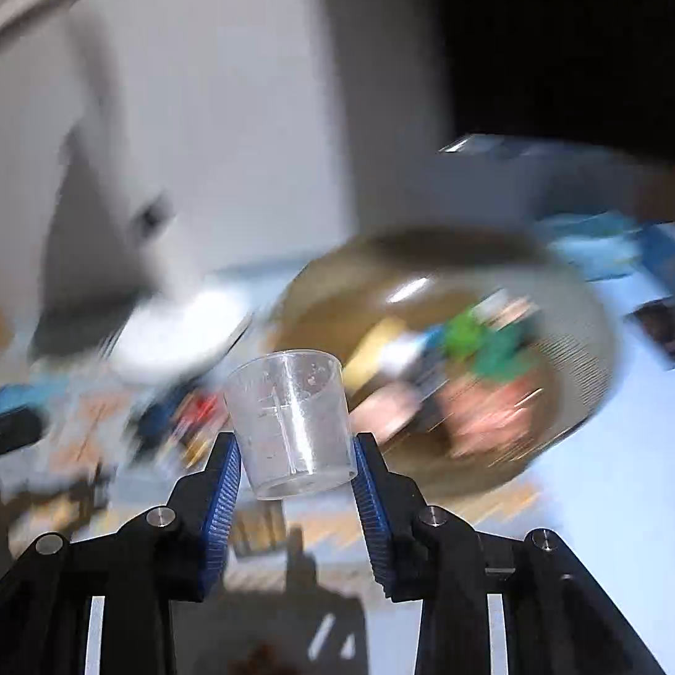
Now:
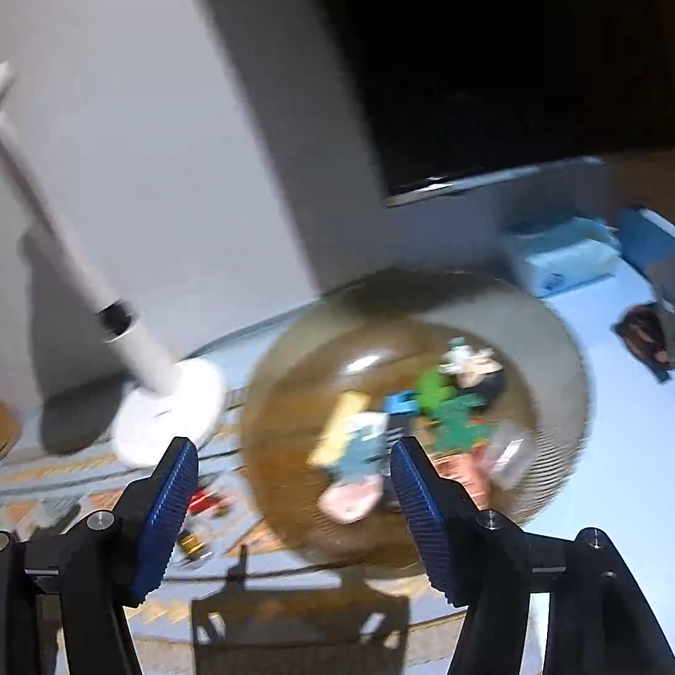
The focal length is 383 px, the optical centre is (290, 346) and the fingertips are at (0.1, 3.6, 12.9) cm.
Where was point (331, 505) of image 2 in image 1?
[363, 418]
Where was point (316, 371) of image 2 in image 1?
[352, 298]
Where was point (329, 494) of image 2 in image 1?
[362, 406]
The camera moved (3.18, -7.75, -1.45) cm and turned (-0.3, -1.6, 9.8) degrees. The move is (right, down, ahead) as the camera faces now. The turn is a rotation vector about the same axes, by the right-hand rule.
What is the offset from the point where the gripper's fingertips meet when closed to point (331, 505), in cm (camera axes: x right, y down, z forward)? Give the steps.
Same point in image 1: (363, 418)
Lens distortion: too large to triangulate
Depth: about 26.0 cm
Right of the camera: about 2.9 cm
Down from the camera: about 11.6 cm
Offset = (right, down, depth) - fingertips = (2.9, 11.6, 26.0) - (0.1, 3.6, 12.9) = (2.8, 8.0, 13.1) cm
Would closing now pinch that exact spot? no
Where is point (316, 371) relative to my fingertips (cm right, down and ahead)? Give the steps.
Same point in image 1: (352, 298)
Lens distortion: small
Corrected for the turn = (352, 298) rotated by (0.3, 1.6, -9.8) degrees = (354, 285)
Disparity in y = 285 - 371 = -86 px
Pixels from centre = 285 - 346 = -61 px
Depth = (focal length * move down - pixels from centre * move ahead) / disparity = (383 * (-7.75) - (-61) * (-1.45)) / (-86) = (-2968.25 - 88.45) / (-86) = -3056.7 / (-86) = 35.5 cm
Right of the camera = (x - centre x) * depth / focal length = (316 - 290) * 35.5 / 383 = 2.4 cm
Down from the camera = (y - centre y) * depth / focal length = (371 - 346) * 35.5 / 383 = 2.3 cm
Offset = (right, down, depth) - fingertips = (2.4, 2.3, 35.5) - (0.1, 3.6, 12.9) = (2.3, -1.3, 22.6) cm
Would closing now pinch that exact spot? no
